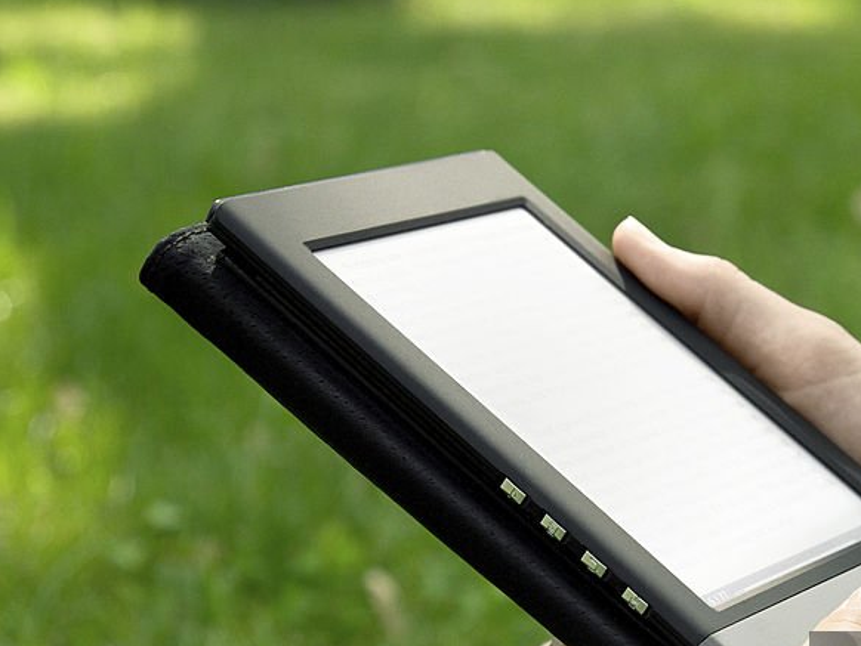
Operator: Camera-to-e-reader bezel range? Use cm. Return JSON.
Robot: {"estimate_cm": 40.5}
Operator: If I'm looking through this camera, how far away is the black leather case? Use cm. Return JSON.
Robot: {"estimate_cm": 40.5}
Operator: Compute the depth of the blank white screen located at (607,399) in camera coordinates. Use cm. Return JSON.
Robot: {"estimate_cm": 44.3}
